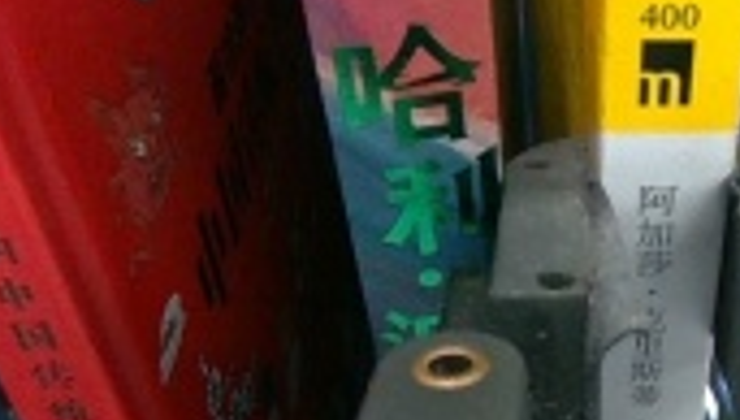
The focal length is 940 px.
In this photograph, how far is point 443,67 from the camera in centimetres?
8.3

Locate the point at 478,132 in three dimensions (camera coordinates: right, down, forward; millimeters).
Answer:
(10, -7, 87)

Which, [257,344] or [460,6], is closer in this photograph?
[460,6]

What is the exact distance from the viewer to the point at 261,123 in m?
0.191

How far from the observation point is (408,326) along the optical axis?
0.084 m

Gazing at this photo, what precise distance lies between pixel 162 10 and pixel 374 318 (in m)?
0.070

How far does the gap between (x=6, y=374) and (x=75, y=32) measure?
3.7 cm

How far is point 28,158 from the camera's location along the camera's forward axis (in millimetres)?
96

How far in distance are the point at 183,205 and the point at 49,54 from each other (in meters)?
0.043

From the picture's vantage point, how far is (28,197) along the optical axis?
0.315 feet

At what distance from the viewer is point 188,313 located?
14.0 centimetres

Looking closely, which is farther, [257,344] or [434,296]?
[257,344]

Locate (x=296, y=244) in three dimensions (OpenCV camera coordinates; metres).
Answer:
(-0.015, 0.007, 0.218)

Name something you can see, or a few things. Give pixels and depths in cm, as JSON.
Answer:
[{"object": "blue-and-red book", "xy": [387, 23], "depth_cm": 8.1}, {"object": "red book", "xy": [32, 2], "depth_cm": 9.8}]

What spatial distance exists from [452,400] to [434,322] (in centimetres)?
1.6

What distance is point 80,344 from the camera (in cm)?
10.8

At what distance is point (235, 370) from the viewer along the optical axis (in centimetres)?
16.1
